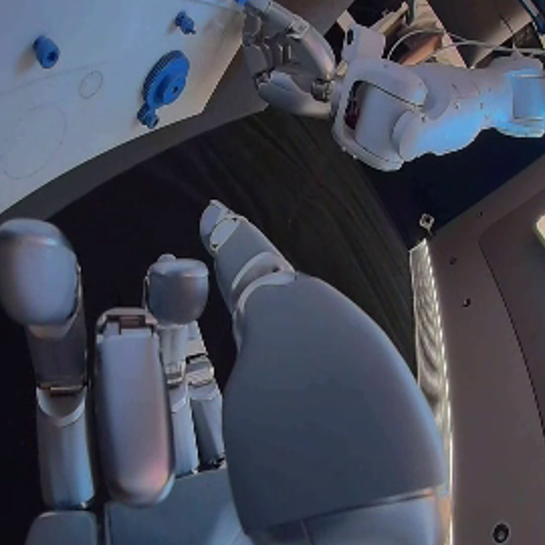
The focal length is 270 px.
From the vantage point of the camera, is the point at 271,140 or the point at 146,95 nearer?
the point at 146,95

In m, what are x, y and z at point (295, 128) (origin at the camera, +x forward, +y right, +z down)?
(1.820, 0.172, -0.809)

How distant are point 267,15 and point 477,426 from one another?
1.629 meters

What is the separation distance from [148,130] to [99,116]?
0.348 ft

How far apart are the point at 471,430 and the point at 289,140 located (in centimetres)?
170.2

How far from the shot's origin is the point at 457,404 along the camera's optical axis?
1.277 m

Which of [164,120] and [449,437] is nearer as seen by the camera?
[164,120]

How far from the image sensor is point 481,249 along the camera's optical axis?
1.932 metres

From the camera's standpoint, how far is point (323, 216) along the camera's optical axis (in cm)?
154.9

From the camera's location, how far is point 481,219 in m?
2.162

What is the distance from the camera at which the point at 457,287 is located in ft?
6.144

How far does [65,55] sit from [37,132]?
0.063 m

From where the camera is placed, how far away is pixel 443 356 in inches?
61.79

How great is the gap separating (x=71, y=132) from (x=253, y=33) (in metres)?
0.228

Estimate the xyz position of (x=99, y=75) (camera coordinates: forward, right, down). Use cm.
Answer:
(17.7, -13.8, -13.7)

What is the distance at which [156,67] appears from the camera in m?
0.232

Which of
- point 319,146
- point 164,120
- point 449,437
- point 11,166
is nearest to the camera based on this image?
point 11,166

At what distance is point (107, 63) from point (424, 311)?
225.6 centimetres

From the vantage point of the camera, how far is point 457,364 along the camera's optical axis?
145.0 cm

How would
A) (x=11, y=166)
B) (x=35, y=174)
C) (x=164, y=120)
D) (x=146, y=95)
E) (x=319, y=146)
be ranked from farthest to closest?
(x=319, y=146) > (x=164, y=120) > (x=146, y=95) > (x=35, y=174) > (x=11, y=166)

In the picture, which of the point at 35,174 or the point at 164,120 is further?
the point at 164,120

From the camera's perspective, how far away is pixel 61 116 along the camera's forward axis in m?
0.166

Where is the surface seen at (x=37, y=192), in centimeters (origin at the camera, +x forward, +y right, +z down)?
(20.4, -23.2, -7.2)
